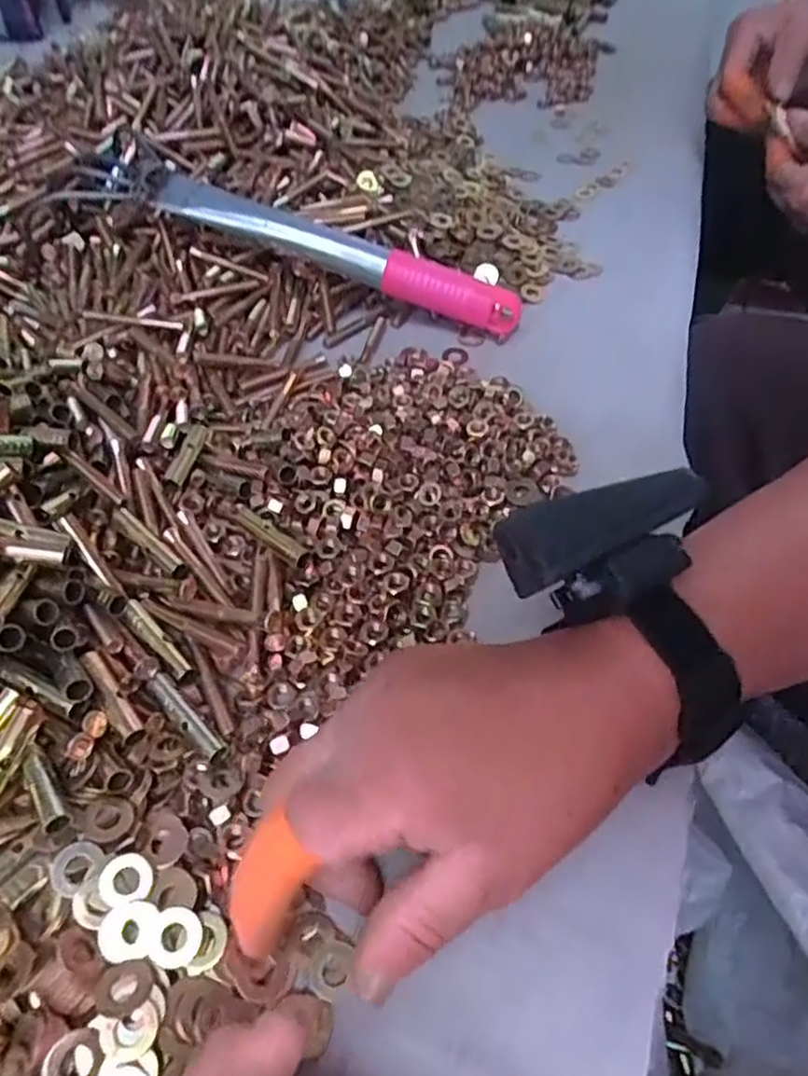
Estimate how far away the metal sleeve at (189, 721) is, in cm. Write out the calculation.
Edge pixels: (151, 676), (215, 756)
Real size across the view ≈ 4.0 cm
Size in pixels = √((215 - 151)² + (756 - 676)²) = 102 px
Focal length ≈ 700 px
Depth = focal length · real size / size in pixels = 700 · 4.0 / 102 = 27.5 cm
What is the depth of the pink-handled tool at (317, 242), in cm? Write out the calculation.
Edge pixels: (76, 162), (522, 306)
Real size across the view ≈ 30.3 cm
Size in pixels = √((522 - 76)² + (306 - 162)²) = 469 px
Depth = focal length · real size / size in pixels = 700 · 30.3 / 469 = 45.2 cm
